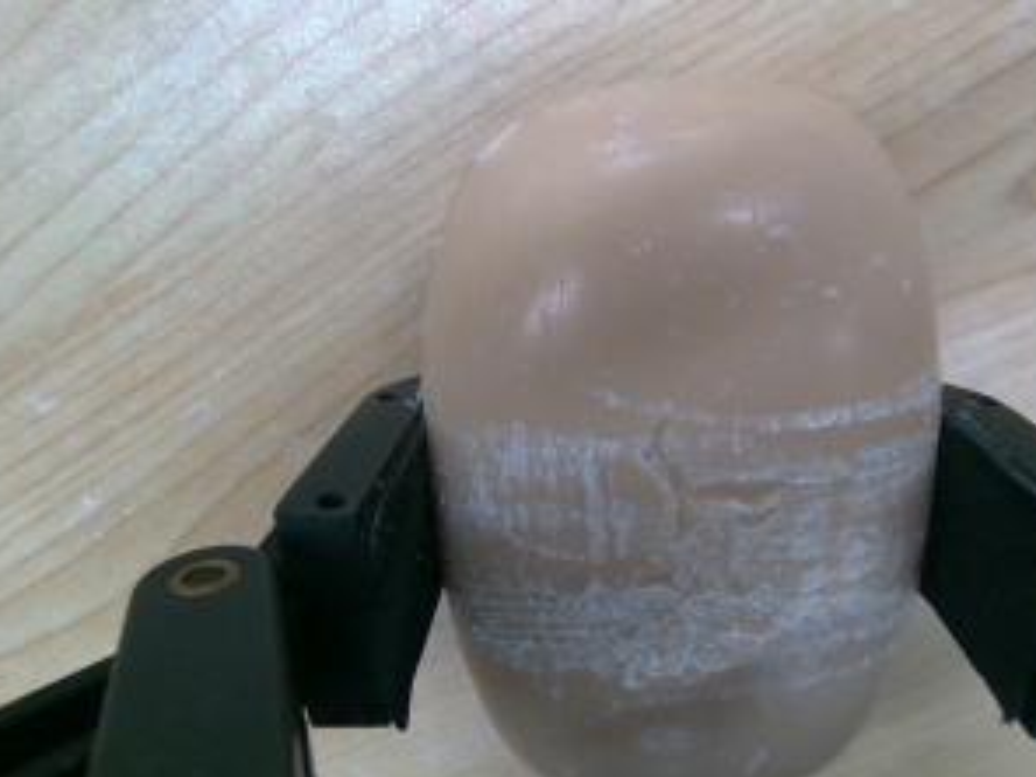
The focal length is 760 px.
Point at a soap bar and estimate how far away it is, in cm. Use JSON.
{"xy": [684, 348], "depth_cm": 6.3}
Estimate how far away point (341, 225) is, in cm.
9.8
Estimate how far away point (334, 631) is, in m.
0.067
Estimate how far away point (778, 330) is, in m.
0.063
